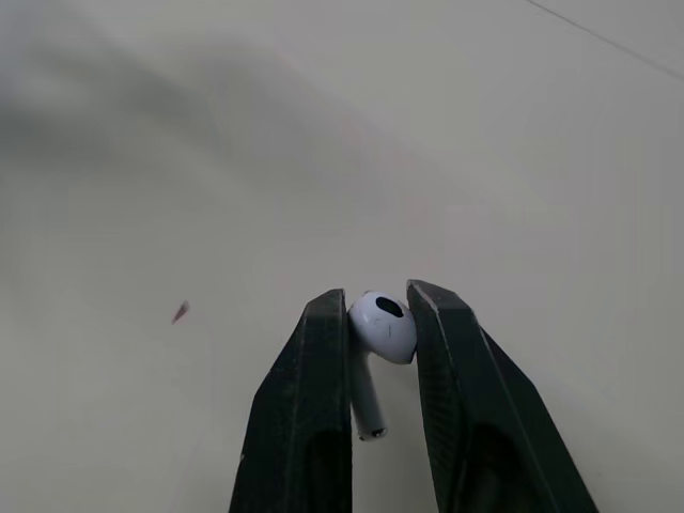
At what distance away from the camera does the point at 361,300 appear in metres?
0.09

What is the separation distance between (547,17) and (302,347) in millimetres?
237

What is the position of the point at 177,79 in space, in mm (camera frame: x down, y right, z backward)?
(-84, -78, -194)

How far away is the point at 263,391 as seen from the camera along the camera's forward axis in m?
0.07

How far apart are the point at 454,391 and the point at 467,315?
0.053ft

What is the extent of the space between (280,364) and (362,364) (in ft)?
0.07

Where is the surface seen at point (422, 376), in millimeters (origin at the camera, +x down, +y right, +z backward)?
(24, 16, -84)

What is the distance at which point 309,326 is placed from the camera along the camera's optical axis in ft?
0.25

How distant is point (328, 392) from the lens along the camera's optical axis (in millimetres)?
64

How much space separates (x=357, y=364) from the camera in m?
0.09

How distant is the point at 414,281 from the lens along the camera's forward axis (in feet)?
0.32

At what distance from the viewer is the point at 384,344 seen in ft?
0.28

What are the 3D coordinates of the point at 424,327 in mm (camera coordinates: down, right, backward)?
(14, 16, -83)

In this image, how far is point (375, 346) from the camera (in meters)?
0.09

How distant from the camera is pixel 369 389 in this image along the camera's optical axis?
0.09 m
